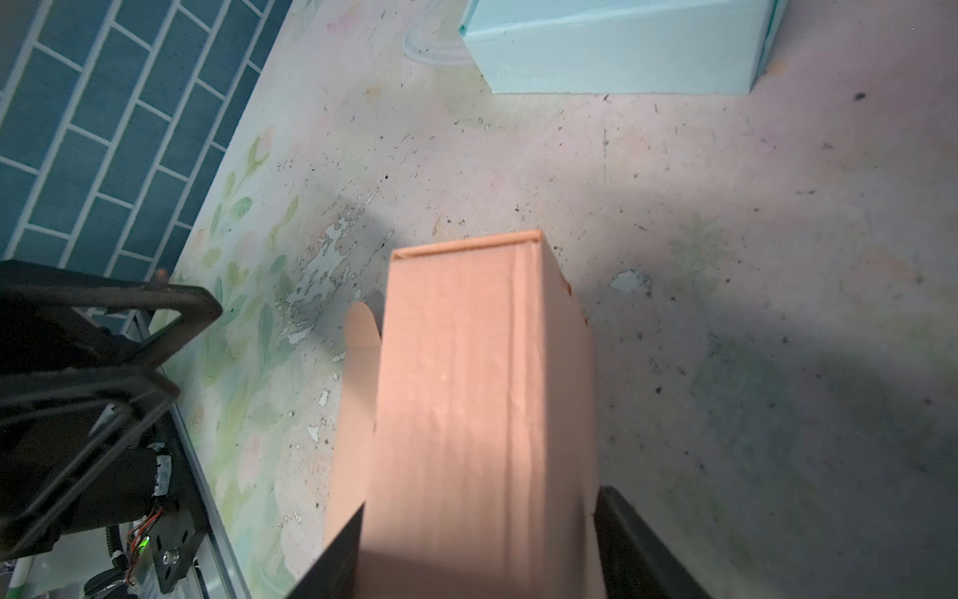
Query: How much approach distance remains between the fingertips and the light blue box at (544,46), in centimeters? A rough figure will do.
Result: 16 centimetres
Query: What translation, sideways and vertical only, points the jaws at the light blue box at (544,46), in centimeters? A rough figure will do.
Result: 3 centimetres to the right, 13 centimetres up
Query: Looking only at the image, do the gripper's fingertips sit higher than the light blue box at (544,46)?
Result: no
